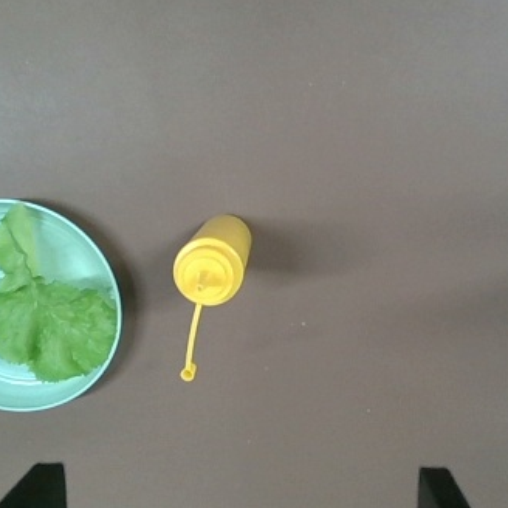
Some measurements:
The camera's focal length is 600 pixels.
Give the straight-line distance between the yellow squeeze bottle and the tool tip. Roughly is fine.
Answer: The yellow squeeze bottle is located 25 cm from the end effector's fingertips.
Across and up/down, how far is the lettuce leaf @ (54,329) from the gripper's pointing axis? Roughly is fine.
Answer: The alignment correction needed for the lettuce leaf @ (54,329) in the tool frame is 20 cm to the left and 5 cm down.
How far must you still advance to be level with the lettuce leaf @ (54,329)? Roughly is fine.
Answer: Counting only the direction the gripper points, the lettuce leaf @ (54,329) is ahead of the jaw tips by 38 cm.
